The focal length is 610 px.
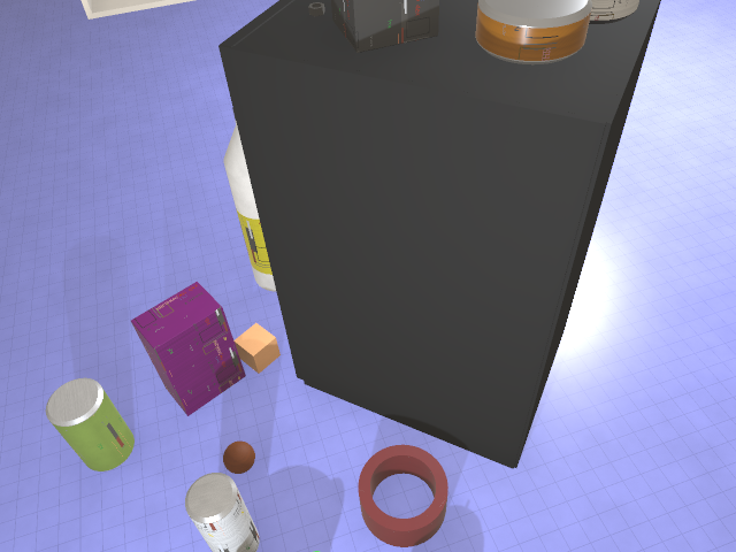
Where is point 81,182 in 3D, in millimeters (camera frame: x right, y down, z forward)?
(-575, -188, 1221)

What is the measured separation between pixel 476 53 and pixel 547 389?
20.23 inches

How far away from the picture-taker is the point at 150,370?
89.2cm

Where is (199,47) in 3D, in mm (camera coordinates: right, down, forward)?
(-444, -602, 1606)

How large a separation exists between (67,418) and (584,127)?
63.0cm

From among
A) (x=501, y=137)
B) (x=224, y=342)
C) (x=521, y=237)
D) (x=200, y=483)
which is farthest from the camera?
(x=224, y=342)

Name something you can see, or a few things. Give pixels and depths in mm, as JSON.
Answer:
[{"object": "block", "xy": [258, 347], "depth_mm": 857}, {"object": "box", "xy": [191, 346], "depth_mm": 766}, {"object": "can", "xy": [221, 514], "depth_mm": 604}]

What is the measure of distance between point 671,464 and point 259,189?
59.8 centimetres

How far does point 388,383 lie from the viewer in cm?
75.6

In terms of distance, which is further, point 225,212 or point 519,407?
point 225,212

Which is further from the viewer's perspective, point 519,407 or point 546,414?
point 546,414

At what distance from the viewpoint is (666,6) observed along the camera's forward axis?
1.637 metres

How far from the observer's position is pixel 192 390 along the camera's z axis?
81.2cm

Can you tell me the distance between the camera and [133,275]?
103.0 centimetres

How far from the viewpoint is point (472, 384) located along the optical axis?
67.6 cm

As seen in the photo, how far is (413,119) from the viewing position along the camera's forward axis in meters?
0.468

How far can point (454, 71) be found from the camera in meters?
0.460

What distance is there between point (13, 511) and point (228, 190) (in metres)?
0.646
